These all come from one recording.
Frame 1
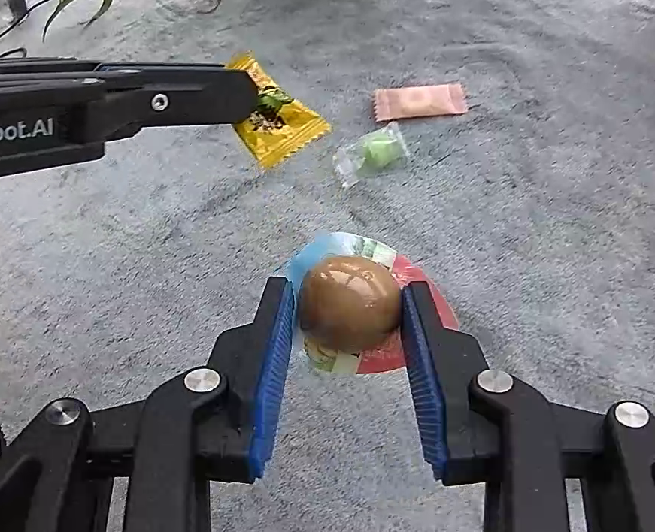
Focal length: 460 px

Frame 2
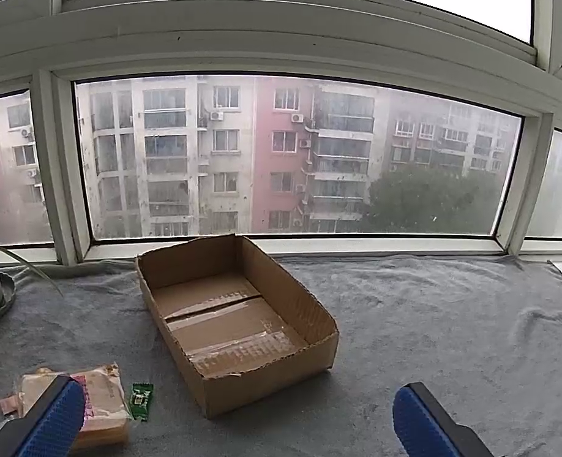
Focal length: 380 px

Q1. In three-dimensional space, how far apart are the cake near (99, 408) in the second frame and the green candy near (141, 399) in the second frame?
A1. Estimated: 2.7 in.

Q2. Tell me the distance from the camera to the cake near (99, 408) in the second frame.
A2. It's 11.3 in away.

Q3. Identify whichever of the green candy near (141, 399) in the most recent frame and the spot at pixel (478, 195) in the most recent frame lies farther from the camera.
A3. The farther one is the spot at pixel (478, 195) in the most recent frame.

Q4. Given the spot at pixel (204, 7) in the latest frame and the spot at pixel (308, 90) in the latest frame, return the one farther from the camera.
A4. I'd go with the spot at pixel (308, 90) in the latest frame.

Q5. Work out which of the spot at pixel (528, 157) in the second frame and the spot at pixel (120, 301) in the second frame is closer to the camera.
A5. The closer one is the spot at pixel (120, 301) in the second frame.

